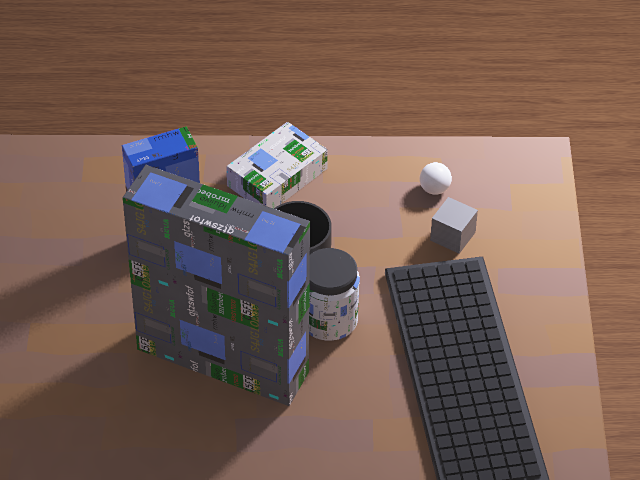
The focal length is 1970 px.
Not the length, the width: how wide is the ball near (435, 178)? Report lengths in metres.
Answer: 0.04 metres
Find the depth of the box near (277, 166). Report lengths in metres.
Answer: 2.63 metres
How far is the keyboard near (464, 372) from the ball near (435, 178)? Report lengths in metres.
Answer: 0.31 metres
